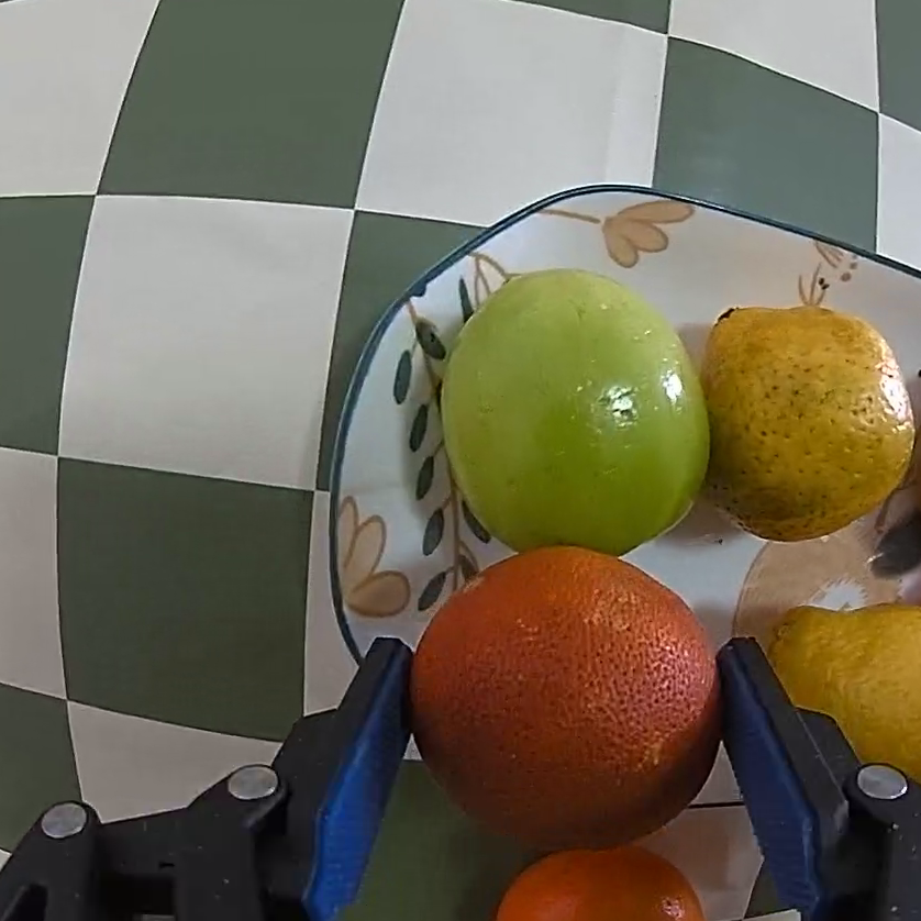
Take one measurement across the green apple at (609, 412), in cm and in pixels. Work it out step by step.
Physical size ≈ 5.1 cm
Opposite edges: (441, 412), (706, 412)
Apparent size = 706 - 441 = 265 px
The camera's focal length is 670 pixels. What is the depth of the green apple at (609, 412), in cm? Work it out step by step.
Distance = focal length × physical size / apparent size = 670 × 5.1 / 265 = 12.9 cm
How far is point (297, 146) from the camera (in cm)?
15.5
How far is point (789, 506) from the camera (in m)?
0.135
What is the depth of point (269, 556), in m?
0.165
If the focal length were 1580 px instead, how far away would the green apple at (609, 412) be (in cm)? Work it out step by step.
Distance = focal length × physical size / apparent size = 1580 × 5.1 / 265 = 30.4 cm
